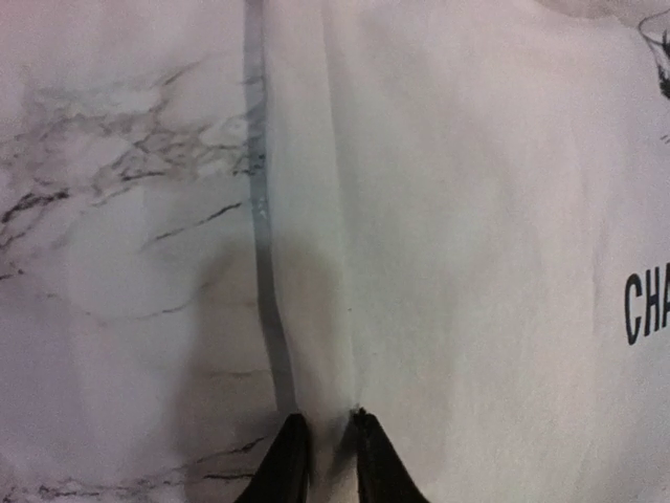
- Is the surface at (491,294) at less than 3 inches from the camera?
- No
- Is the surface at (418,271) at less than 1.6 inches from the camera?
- No
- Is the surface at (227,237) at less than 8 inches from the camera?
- Yes
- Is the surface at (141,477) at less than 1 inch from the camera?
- No
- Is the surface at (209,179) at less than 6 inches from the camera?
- Yes
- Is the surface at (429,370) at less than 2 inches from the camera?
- No
